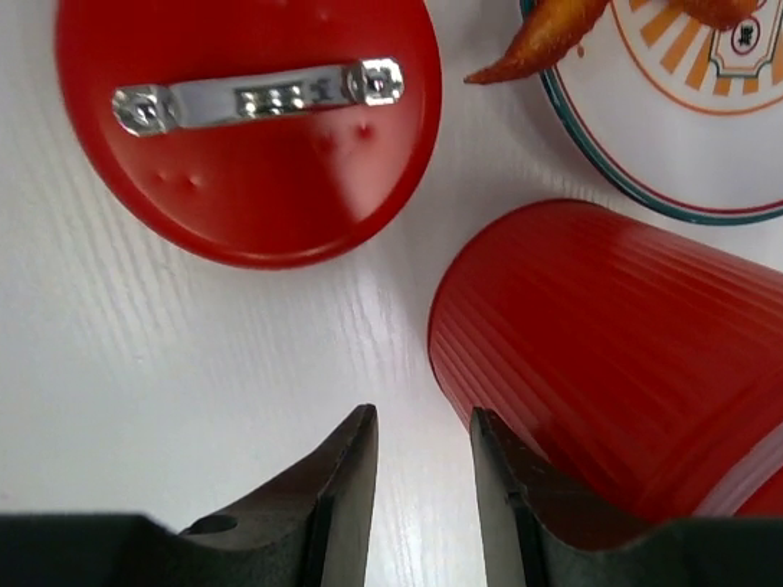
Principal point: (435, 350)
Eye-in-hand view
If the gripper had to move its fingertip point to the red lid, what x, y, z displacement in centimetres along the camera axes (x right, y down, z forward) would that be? (-4.1, -6.7, 1.8)
